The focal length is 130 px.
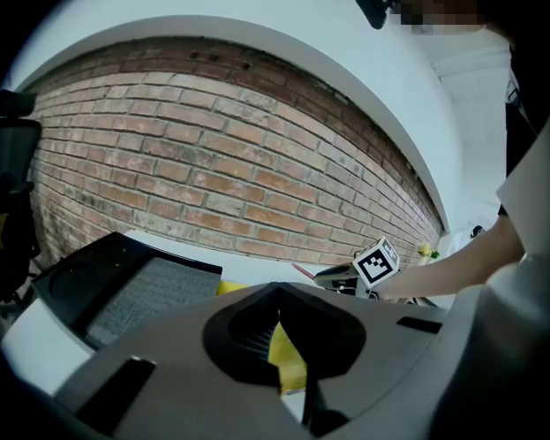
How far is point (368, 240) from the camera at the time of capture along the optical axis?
0.62m

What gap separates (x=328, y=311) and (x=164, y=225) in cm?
48.6

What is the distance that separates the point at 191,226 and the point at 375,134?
2.762ft

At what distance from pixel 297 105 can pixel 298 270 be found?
23.02 inches

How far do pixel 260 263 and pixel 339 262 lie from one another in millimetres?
395

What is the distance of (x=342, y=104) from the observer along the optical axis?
0.39 metres

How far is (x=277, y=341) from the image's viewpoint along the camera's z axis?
0.19 metres

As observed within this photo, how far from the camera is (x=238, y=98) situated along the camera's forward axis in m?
0.31

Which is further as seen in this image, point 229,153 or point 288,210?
point 288,210

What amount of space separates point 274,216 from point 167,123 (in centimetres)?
45.2

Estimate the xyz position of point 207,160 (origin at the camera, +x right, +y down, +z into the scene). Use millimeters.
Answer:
(-199, -174, 346)

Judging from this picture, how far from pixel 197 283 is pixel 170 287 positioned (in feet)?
0.14

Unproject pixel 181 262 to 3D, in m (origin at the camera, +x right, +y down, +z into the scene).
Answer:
(-0.177, 0.082, 0.217)

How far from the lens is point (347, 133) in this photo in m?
0.43

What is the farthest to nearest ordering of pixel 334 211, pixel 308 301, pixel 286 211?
pixel 334 211 → pixel 286 211 → pixel 308 301

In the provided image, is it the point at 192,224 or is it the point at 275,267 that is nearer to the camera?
the point at 192,224

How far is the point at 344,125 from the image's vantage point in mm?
418

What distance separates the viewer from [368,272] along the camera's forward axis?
214mm

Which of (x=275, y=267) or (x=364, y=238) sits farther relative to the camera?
(x=364, y=238)

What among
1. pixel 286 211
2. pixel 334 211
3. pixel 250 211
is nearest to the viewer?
pixel 250 211

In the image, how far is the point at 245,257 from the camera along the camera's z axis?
451mm

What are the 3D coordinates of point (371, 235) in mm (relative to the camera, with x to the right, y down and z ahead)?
(509, 83, 615)

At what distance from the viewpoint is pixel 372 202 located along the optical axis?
1.827 feet
